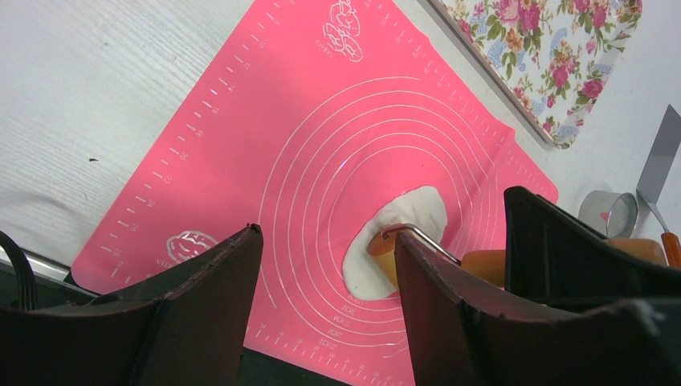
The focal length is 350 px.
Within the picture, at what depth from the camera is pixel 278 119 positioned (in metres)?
0.262

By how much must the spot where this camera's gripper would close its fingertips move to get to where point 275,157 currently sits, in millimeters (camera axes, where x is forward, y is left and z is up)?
(117, 43, 47)

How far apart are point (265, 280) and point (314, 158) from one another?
4.13 inches

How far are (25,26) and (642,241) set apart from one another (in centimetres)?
37.3

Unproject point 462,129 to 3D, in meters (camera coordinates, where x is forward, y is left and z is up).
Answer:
(0.342, -0.123, 0.066)

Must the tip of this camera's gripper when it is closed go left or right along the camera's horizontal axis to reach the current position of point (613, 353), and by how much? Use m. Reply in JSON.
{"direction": "right", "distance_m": 0.033}

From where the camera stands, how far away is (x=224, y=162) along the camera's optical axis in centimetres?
25.1

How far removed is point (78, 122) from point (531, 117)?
40.4 centimetres

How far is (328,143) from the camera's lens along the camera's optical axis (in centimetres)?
28.3

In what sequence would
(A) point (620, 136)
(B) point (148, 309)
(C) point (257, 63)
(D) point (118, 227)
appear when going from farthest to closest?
(A) point (620, 136) → (C) point (257, 63) → (D) point (118, 227) → (B) point (148, 309)

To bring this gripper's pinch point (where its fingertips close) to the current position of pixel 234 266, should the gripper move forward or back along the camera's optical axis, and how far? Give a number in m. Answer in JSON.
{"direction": "back", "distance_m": 0.036}

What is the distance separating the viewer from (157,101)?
22.6 cm

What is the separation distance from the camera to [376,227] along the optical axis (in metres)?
0.315

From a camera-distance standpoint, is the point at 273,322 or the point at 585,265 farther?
the point at 273,322

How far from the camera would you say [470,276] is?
94 mm

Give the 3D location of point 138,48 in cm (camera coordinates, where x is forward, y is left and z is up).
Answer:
(21.7, 12.6, 9.4)

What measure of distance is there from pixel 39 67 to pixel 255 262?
0.181 m

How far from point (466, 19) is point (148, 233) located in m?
0.323

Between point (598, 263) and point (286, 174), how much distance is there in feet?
0.686

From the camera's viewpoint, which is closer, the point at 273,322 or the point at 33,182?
the point at 33,182

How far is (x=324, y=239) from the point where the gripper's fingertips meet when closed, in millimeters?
147

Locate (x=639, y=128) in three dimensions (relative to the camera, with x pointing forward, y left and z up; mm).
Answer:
(482, -423, 97)

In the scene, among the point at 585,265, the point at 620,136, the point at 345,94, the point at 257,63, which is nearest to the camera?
the point at 585,265

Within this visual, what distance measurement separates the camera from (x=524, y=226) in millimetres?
228

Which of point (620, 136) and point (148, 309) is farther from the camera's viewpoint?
point (620, 136)

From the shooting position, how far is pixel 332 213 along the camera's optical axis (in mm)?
295

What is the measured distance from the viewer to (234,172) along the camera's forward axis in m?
0.255
